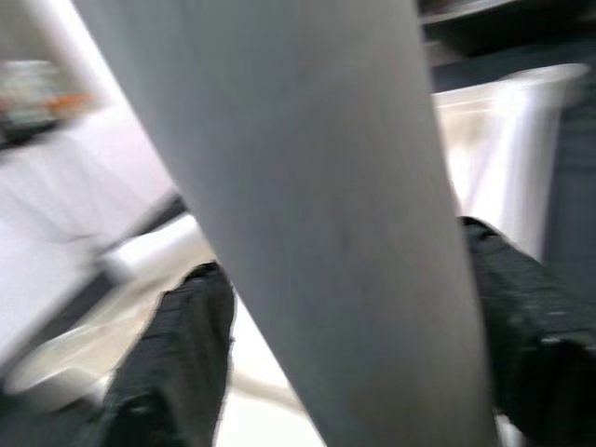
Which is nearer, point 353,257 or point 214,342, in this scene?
point 353,257

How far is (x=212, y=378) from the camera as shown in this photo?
2.94 inches

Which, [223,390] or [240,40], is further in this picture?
[223,390]

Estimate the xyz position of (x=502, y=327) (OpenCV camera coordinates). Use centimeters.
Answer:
(3.4, 1.8, 6.3)

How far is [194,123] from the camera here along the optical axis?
51 mm

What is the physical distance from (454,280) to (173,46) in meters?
0.05

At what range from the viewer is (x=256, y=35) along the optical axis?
45 mm

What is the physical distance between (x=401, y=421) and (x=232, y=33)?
2.50 inches

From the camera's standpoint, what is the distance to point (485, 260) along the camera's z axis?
0.236 ft

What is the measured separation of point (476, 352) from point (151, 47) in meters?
0.07

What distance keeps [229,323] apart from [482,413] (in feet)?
0.18

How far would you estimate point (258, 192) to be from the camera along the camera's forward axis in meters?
0.05

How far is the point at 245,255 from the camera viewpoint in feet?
0.19

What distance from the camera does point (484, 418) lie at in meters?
0.07

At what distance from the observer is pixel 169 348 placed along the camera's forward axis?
0.210 ft

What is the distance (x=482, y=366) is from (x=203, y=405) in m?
0.05

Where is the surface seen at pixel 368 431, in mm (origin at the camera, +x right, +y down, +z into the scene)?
(12, 37, 64)

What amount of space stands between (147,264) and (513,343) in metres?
0.31

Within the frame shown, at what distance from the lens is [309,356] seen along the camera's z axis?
0.06 m

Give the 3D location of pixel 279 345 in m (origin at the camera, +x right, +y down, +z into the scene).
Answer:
(-0.003, 0.021, 0.064)
